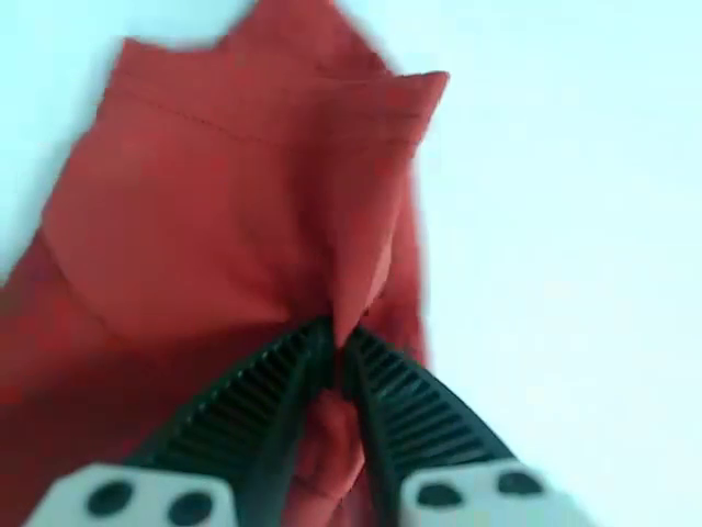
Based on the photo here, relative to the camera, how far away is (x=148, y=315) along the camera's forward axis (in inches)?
5.50

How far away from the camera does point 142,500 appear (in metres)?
0.070

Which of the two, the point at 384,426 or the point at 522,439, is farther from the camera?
the point at 522,439

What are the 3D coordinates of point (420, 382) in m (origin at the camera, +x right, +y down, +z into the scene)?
(0.013, 0.025, 0.105)

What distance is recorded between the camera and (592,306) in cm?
16.8

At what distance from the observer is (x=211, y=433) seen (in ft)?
0.292

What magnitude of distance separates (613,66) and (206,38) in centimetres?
13.7

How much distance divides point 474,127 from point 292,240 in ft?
0.235

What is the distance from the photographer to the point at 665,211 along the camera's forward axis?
0.174 meters

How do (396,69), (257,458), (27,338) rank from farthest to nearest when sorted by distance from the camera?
(396,69), (27,338), (257,458)

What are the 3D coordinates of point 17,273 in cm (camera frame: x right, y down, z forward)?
(-9.6, 0.3, 13.8)

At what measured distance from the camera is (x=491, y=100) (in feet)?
0.544

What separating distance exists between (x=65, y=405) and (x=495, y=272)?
133 mm

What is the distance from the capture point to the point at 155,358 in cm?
14.0

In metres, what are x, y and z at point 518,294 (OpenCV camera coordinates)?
(0.052, 0.010, 0.165)

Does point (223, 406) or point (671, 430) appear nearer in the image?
point (223, 406)

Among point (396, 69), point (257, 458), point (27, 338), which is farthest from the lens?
point (396, 69)

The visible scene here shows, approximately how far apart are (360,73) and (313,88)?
17mm

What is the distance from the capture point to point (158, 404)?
0.460 ft

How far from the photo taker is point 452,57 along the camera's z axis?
0.164 meters

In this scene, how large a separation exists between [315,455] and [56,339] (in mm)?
78

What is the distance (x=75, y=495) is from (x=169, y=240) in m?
0.084
